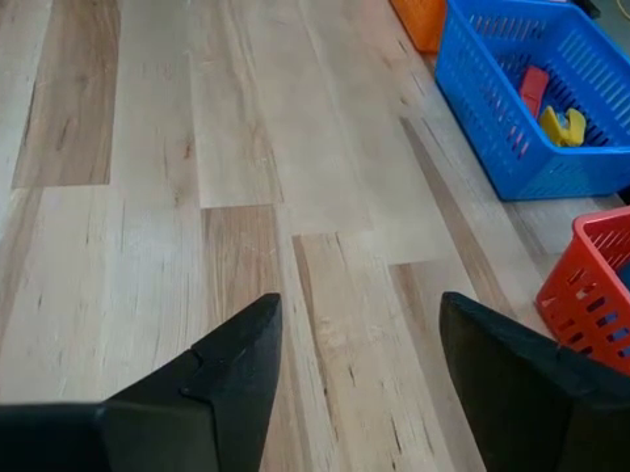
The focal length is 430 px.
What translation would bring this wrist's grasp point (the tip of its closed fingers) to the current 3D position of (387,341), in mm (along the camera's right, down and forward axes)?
(20, 30, 87)

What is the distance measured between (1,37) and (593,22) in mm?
397

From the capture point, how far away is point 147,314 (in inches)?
7.29

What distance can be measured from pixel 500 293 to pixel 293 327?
11.2 centimetres

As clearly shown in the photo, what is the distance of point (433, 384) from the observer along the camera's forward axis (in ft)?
0.614

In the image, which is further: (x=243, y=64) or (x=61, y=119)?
(x=243, y=64)

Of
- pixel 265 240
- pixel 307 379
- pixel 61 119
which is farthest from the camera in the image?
pixel 61 119

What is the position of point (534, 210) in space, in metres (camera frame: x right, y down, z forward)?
(0.138, -0.016, 0.260)

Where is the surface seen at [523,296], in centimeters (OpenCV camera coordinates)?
(11.1, 3.2, 22.2)

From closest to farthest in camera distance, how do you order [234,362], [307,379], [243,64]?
[234,362] < [307,379] < [243,64]

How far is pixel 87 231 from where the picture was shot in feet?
0.666

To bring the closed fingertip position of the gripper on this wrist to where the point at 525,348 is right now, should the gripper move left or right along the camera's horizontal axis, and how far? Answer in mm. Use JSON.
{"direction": "right", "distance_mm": 23}

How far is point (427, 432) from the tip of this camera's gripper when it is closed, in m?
0.097

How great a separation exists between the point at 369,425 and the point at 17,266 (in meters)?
0.166

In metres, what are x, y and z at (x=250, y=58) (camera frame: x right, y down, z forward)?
(-0.046, -0.125, 0.300)

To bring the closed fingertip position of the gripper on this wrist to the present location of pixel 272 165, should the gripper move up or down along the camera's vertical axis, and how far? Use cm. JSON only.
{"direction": "up", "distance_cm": 5.9}

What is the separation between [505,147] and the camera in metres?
0.244

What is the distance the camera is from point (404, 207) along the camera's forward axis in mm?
244

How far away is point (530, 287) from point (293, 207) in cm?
13.6

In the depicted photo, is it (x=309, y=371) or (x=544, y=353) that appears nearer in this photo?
(x=544, y=353)

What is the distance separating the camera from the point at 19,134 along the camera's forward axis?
0.229 metres

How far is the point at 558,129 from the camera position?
28.4 cm

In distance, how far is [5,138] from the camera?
0.225m

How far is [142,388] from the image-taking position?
6.2 centimetres

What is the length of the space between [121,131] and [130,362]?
134 mm

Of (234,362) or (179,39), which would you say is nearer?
(234,362)

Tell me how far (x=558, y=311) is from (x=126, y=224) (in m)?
0.214
